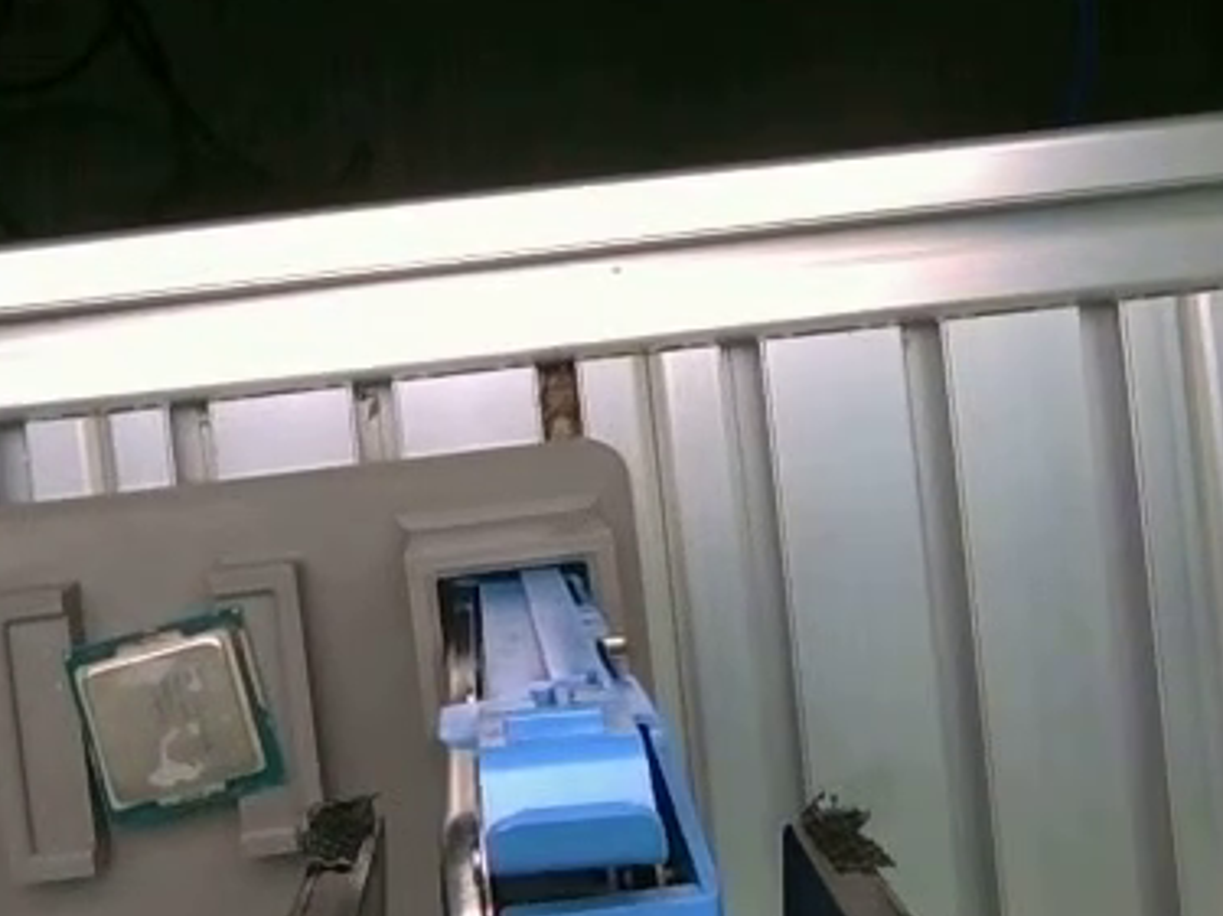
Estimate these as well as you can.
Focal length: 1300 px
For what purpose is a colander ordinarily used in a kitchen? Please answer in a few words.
Draining water from food
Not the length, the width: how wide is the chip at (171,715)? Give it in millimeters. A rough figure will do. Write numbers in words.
Thirty-seven millimetres
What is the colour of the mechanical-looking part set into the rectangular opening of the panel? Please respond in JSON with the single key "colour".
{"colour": "blue"}
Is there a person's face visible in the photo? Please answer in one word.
No
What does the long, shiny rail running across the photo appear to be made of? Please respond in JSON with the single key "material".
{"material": "metal"}
